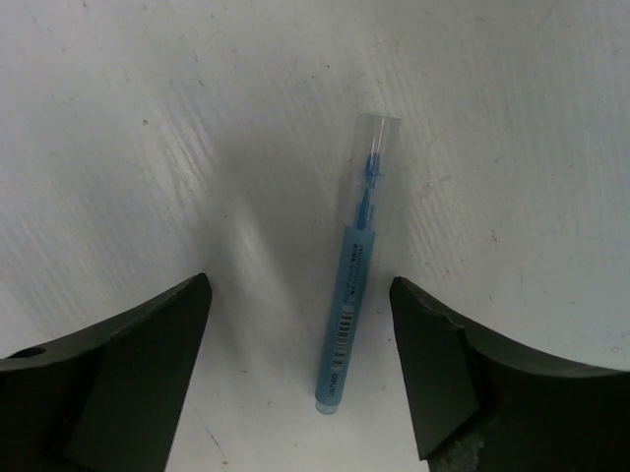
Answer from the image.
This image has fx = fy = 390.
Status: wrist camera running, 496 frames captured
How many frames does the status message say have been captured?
The status message says 496 frames have been captured.

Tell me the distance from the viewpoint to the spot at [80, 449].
The spot at [80, 449] appears at a camera distance of 7.1 centimeters.

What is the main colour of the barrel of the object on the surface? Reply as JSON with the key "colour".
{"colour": "blue"}

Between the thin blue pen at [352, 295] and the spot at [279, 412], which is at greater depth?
Depth comparison of the thin blue pen at [352, 295] and the spot at [279, 412]: the farther is the spot at [279, 412].

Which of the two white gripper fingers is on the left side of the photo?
Neither; both fingers are black.

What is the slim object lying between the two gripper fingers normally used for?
Writing or drawing

